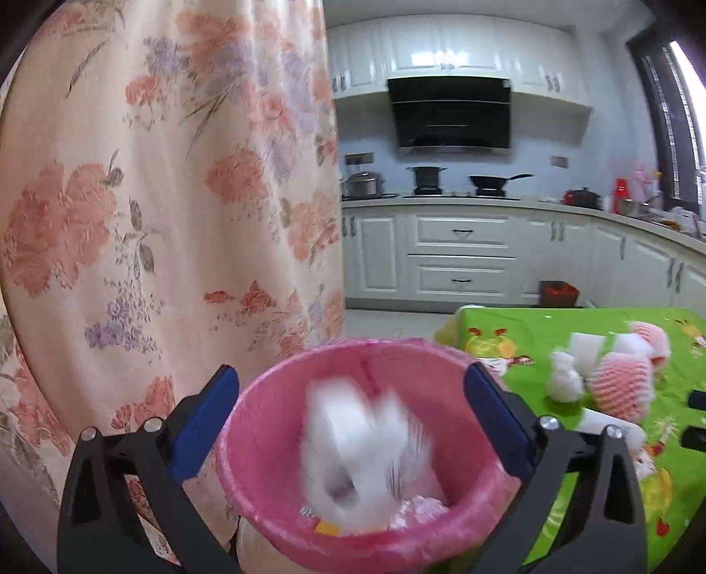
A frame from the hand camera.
I'm trying to figure out if the spot at (356, 92) or the floral curtain located at (154, 198) is closer to the camera. Which?
The floral curtain located at (154, 198) is closest.

From where this photo was taken, how far away is the spot at (282, 162) in cm?
40.0 centimetres from the camera.

camera to the spot at (373, 97) distance pls
Answer in cm.
About 167.0 centimetres.

For this image, determine the depth of the spot at (331, 207). Answer in cm.
That's 58.9 centimetres.

What depth would a depth sensor at the camera report for the spot at (283, 404) in cm?
About 27.3 centimetres.

How far back from the lens is the spot at (273, 136) in cm?
Looks like 37.0 centimetres.

Under 400 centimetres from the camera, the spot at (388, 271)? (yes/no)
Yes.

Checking: how far is the spot at (331, 207) from the floral curtain located at (154, 198) in cm?
Just about 42.0 centimetres.

